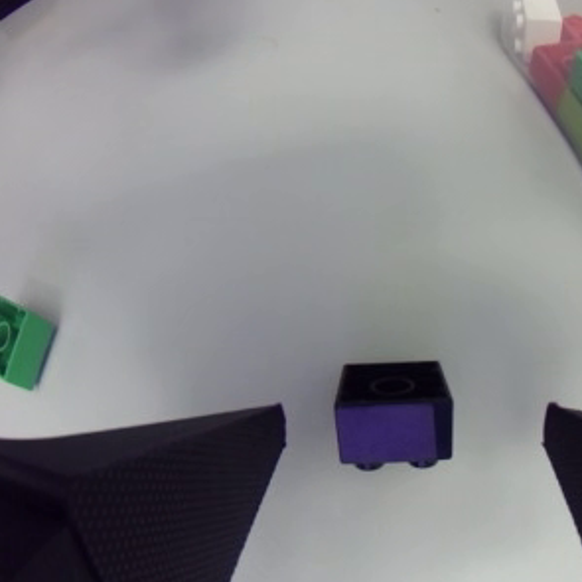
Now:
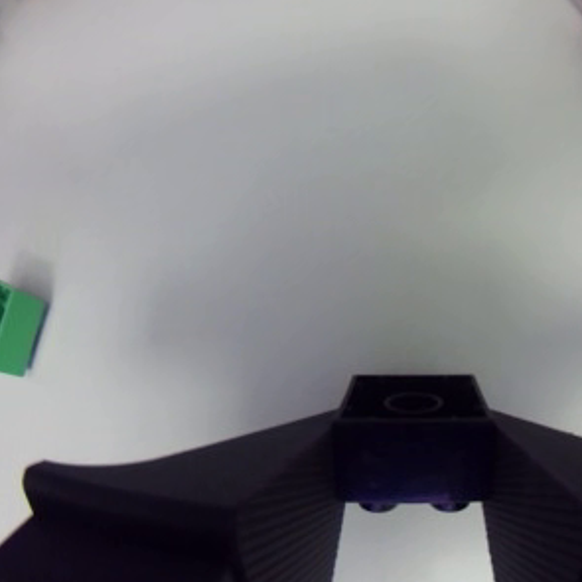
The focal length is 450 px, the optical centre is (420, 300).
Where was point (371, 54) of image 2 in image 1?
[340, 116]
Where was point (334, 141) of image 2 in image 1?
[309, 191]
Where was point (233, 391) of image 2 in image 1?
[226, 399]
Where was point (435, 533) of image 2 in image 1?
[398, 515]
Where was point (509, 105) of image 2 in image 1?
[456, 160]
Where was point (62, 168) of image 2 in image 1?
[65, 205]
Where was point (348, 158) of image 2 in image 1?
[321, 206]
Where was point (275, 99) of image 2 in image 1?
[258, 154]
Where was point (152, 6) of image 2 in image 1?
[145, 60]
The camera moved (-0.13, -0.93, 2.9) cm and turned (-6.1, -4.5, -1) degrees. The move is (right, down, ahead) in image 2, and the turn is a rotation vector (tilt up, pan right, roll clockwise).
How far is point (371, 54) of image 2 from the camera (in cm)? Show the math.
In image 1: (340, 116)
Lens distortion: too large to triangulate
Depth: about 16.0 cm
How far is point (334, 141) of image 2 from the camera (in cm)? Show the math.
In image 1: (309, 191)
Lens distortion: too large to triangulate
Depth: about 14.8 cm
